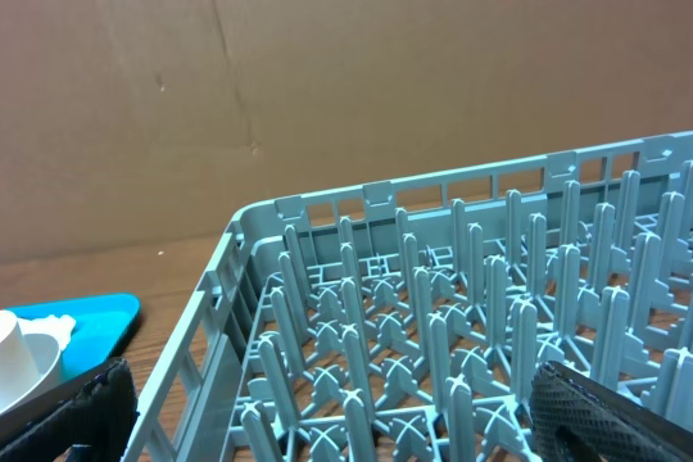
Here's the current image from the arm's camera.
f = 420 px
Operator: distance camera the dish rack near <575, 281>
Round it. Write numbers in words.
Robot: thirty-one centimetres
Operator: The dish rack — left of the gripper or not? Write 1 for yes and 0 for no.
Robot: 0
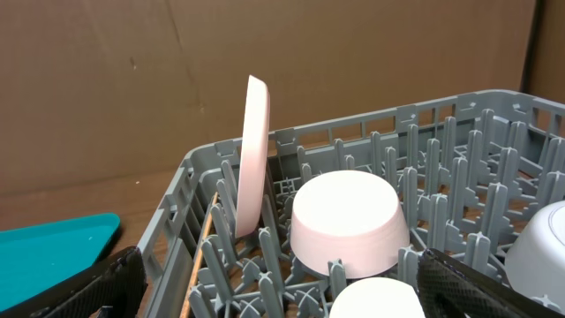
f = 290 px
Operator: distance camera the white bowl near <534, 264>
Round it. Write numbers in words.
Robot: twenty centimetres
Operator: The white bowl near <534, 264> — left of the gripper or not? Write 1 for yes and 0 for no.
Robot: 0
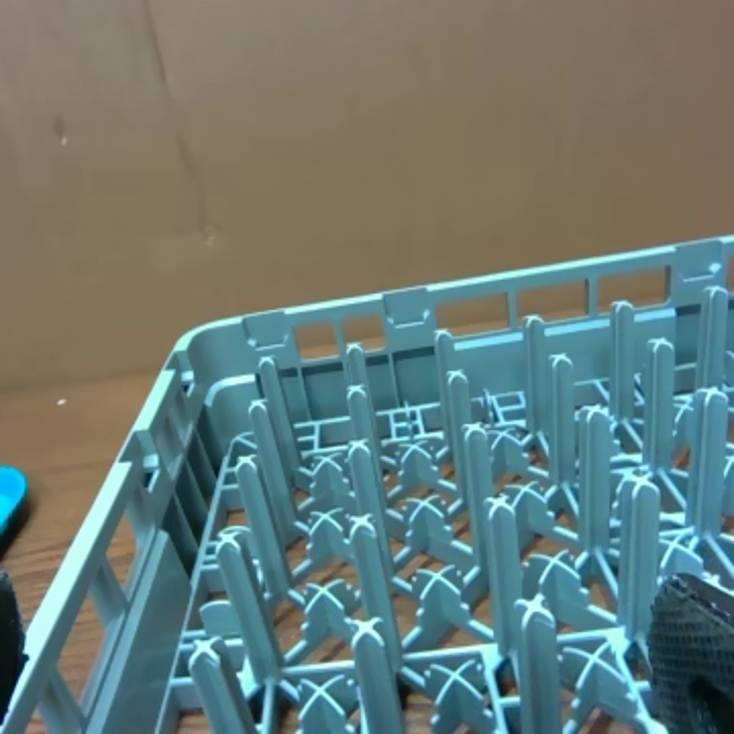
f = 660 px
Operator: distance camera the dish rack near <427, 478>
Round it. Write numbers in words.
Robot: forty-one centimetres
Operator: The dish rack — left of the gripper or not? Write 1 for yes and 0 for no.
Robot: 0
